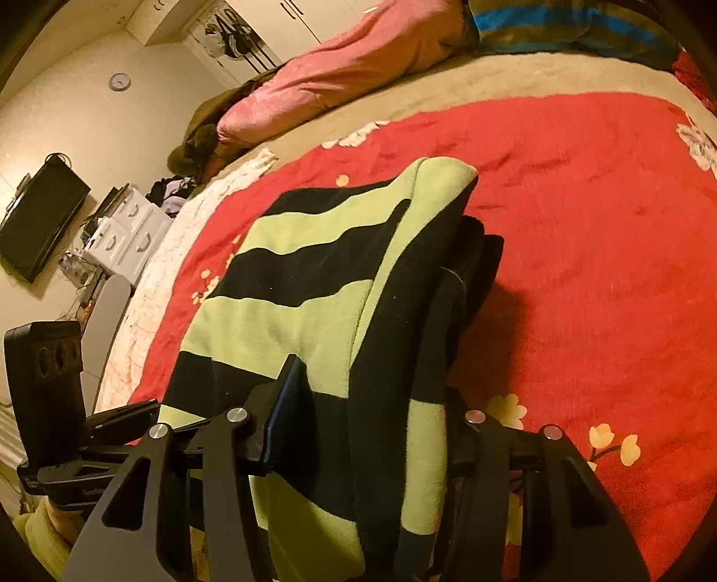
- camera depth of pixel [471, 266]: 9 centimetres
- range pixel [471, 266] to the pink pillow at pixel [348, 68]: 65 centimetres
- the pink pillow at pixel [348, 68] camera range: 48 centimetres
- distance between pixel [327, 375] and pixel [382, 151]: 28 centimetres
